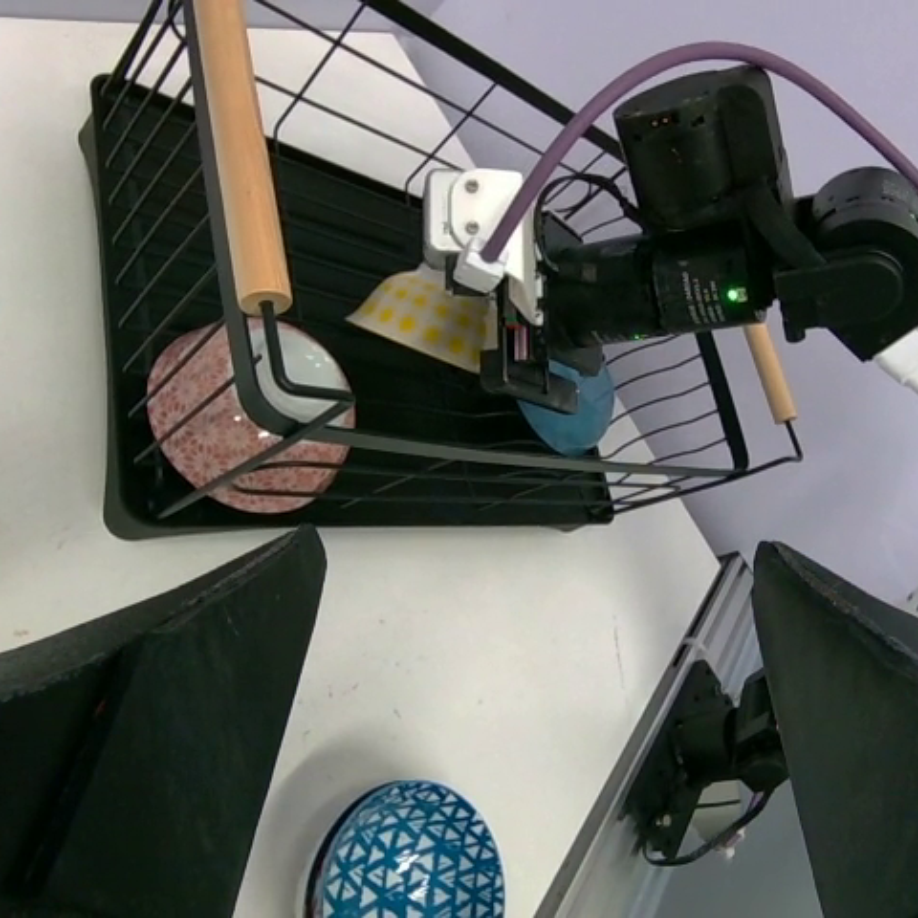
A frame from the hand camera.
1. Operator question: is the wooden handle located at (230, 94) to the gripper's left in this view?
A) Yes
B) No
A
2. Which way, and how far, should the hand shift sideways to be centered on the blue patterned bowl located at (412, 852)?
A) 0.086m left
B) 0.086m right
A
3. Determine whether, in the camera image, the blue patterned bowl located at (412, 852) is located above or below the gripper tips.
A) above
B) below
B
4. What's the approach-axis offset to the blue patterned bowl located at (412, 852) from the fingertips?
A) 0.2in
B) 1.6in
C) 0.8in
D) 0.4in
C
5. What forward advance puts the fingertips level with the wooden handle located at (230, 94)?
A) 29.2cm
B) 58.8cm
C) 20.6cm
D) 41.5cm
C
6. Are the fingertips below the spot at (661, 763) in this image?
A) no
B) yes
A
